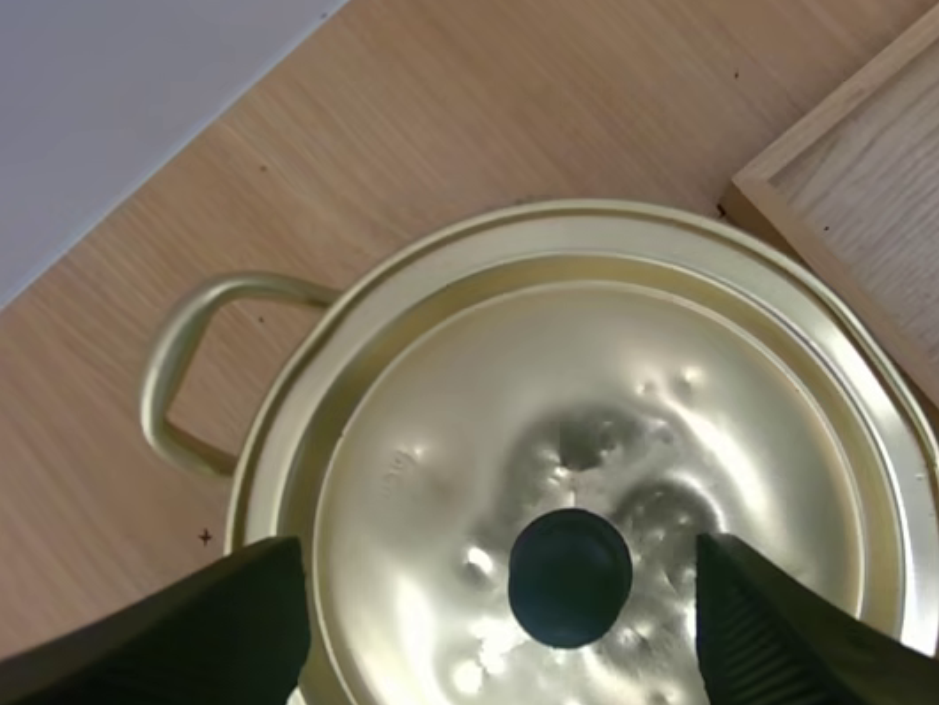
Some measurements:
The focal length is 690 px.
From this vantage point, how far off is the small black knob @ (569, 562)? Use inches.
About 5.3 in
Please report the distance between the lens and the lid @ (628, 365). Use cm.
About 16.4 cm
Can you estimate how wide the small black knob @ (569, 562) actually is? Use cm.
About 2.4 cm
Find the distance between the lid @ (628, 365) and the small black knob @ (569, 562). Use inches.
About 2.0 in
